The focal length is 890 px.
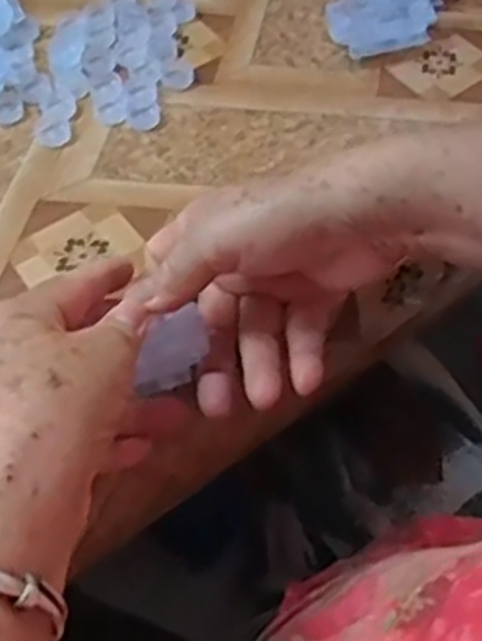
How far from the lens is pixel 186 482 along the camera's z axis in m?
0.44

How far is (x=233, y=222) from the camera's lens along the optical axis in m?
0.35

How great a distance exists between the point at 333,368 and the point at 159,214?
0.413 feet

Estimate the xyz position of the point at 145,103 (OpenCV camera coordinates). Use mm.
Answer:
(-59, -134, 541)

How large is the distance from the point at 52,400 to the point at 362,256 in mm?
145

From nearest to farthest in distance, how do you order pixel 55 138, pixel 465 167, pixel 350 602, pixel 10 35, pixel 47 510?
pixel 47 510
pixel 465 167
pixel 350 602
pixel 55 138
pixel 10 35

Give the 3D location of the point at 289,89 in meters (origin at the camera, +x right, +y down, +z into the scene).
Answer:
(0.031, -0.148, 0.557)

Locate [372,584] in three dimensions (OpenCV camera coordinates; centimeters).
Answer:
(5.6, 11.1, 38.9)

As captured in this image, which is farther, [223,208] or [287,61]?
[287,61]

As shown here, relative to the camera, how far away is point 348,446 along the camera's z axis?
1.822 feet

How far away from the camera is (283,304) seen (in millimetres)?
411

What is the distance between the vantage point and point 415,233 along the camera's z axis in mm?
357

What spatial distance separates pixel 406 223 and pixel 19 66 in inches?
12.11

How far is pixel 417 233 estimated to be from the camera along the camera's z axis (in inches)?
14.03

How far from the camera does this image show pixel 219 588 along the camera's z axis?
107.9 cm

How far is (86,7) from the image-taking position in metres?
0.60

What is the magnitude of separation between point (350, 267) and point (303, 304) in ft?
0.12

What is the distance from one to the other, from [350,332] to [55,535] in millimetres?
231

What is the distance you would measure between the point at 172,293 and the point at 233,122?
0.626 ft

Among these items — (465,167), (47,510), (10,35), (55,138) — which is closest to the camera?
(47,510)

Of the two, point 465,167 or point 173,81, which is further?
point 173,81

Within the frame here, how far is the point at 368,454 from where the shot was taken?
54.8 centimetres

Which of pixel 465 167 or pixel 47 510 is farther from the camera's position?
pixel 465 167
